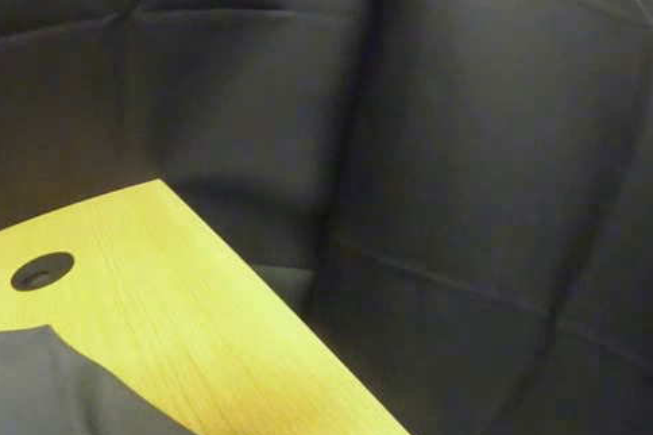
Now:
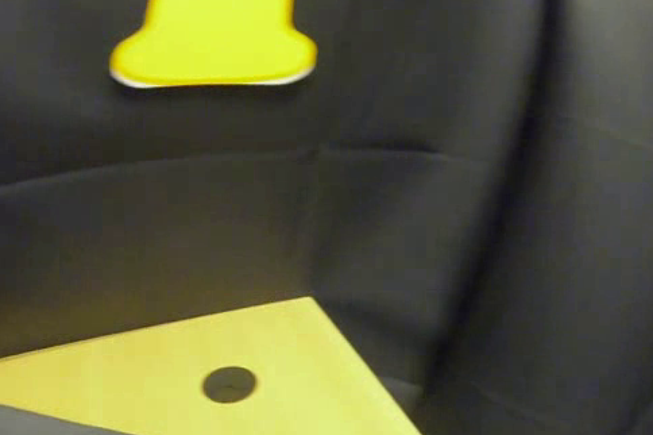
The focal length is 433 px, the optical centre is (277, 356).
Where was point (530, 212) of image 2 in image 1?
[397, 52]
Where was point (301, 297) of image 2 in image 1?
[146, 182]
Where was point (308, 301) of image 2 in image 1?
[155, 185]
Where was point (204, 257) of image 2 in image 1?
[18, 149]
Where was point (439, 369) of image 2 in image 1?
[321, 243]
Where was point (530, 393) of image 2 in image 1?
[436, 259]
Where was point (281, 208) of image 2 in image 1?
[96, 82]
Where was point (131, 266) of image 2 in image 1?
out of view
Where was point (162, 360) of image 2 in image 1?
out of view
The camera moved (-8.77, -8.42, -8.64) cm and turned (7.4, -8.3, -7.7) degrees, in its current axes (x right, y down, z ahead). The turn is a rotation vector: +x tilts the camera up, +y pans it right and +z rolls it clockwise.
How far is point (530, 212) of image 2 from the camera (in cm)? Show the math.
Match in image 1: (397, 52)
Lens distortion: too large to triangulate
Depth by eye ≈ 41.3 cm
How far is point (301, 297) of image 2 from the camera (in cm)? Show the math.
Match in image 1: (146, 182)
Lens distortion: too large to triangulate
Depth by eye ≈ 55.9 cm
